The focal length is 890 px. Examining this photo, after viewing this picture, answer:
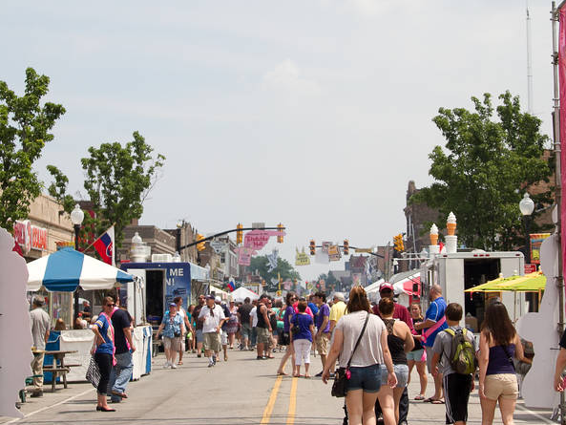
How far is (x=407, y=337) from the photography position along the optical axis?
34.4 ft

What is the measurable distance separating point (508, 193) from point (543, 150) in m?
2.85

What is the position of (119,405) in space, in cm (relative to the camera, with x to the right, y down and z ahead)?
(-294, 347, 1601)

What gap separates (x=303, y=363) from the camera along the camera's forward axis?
21.5 metres

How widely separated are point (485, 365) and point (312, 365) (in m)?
15.9

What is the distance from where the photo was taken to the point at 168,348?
24.6m

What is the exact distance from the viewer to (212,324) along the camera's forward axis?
2500 centimetres

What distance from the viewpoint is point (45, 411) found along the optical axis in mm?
15454

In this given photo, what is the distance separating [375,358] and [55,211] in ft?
111

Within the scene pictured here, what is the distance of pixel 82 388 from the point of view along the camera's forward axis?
788 inches

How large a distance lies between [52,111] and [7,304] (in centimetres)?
1506

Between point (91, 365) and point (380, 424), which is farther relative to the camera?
point (91, 365)

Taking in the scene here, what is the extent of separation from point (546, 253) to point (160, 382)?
36.7ft

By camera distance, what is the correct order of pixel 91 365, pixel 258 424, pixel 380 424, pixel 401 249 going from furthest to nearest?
pixel 401 249
pixel 91 365
pixel 258 424
pixel 380 424

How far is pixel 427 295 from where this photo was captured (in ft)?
87.4

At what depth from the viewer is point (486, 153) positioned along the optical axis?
40457 millimetres

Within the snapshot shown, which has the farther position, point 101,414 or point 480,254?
point 480,254

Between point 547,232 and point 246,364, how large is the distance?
22852mm

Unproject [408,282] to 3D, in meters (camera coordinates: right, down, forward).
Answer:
(5.72, 3.17, 40.74)

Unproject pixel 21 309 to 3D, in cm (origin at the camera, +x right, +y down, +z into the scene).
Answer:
(-356, 132, 1209)

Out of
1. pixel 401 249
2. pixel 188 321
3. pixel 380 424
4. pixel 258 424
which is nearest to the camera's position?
pixel 380 424

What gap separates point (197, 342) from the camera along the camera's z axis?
30.6 m

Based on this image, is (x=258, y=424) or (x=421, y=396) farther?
(x=421, y=396)
